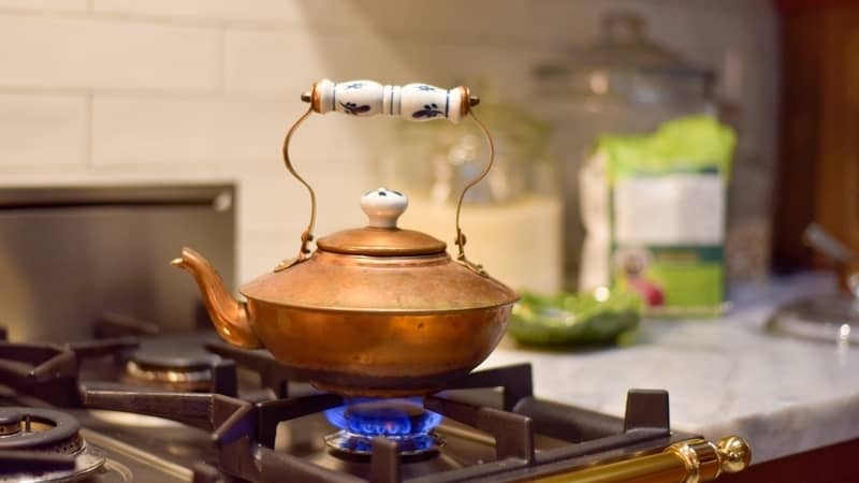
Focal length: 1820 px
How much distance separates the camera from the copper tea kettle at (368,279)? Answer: approx. 132.3 cm
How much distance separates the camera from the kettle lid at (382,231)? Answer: approx. 136.4 cm
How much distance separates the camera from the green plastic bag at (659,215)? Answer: approx. 198.7 cm
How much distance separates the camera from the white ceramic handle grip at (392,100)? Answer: approx. 136.8 cm
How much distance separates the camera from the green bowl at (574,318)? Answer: approx. 178.7 cm
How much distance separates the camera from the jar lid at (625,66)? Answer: approx. 212.8 cm
